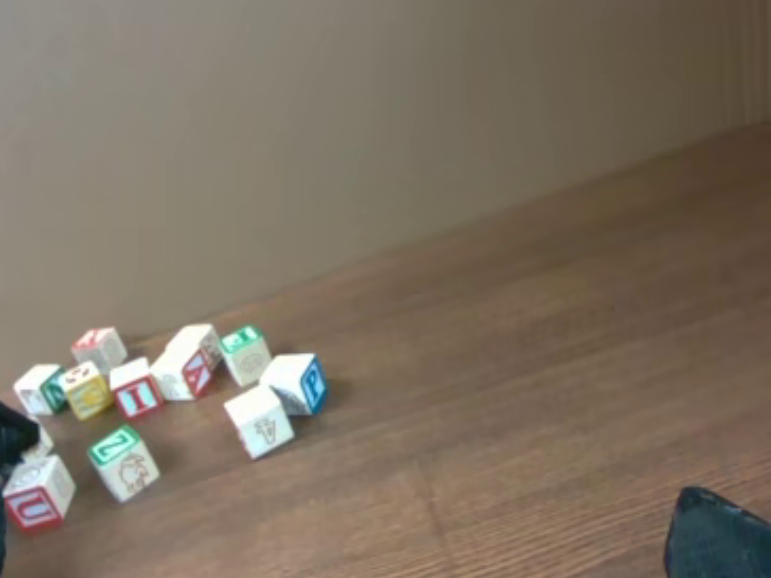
> The distance from the gripper fingertips to the football cube at pixel (39, 490) is what? (Unit: centimeters) Answer in a sentence.
The separation between the fingertips and the football cube at pixel (39, 490) measures 38.9 cm.
> How far ahead of the fingertips is the baseball cube at pixel (119, 456), measured along the gripper's pointing direction? (Unit: centimeters) Answer in a sentence.
The axial distance from the jaws to the baseball cube at pixel (119, 456) is 26.8 cm.
> What's the distance from my viewpoint to the green-and-white cube at pixel (242, 344)? (Unit: centimeters) Answer in a sentence.
In camera coordinates, the green-and-white cube at pixel (242, 344) has a depth of 50.3 cm.
> Exercise: find the lateral displacement from the fingertips to the green-and-white cube at pixel (242, 344). (Unit: centimeters) Answer in a sentence.
For the fingers to line up with the green-and-white cube at pixel (242, 344), the hand should shift 7.1 cm left.
> Checking alignment with the baseball cube at pixel (119, 456): does the arm go left or right? Answer in a sentence.
Relative to my fingers, the baseball cube at pixel (119, 456) is on my left.
